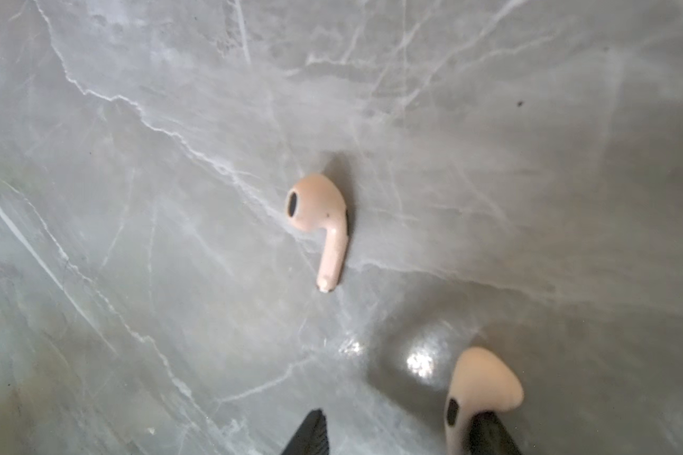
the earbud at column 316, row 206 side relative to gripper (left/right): left
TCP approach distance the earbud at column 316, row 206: 2.5 cm
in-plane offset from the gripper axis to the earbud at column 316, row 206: 2.1 cm left and 5.0 cm up
